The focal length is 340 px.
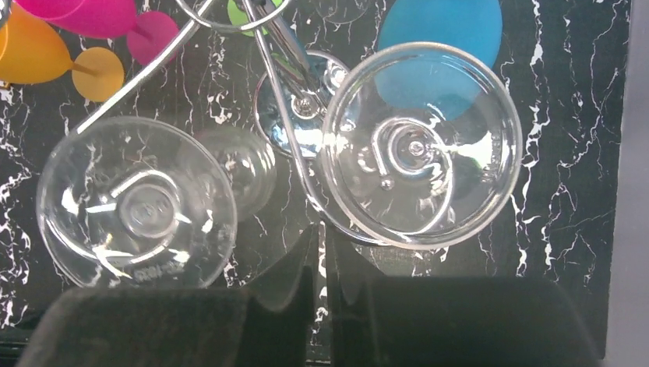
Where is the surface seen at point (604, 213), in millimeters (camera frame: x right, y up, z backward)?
(371, -40, -439)

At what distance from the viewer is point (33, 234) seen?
492 mm

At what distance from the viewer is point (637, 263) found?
0.406 meters

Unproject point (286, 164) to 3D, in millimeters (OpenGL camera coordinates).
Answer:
(-52, 26, -462)

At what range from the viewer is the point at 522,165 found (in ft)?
1.451

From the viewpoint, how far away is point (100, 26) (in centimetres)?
33.7

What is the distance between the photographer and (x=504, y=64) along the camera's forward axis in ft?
1.432

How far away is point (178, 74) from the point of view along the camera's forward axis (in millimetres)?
464

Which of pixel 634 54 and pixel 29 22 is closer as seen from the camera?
pixel 29 22

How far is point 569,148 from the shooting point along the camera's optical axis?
43.7 centimetres

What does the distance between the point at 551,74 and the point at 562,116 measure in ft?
0.186

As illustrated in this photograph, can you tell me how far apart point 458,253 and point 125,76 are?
52.0 cm

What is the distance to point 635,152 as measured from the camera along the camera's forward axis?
41.3cm

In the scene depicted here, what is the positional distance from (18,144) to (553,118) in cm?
74.3

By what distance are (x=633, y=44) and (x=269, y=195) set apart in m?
0.506

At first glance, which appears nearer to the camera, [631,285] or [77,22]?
[77,22]
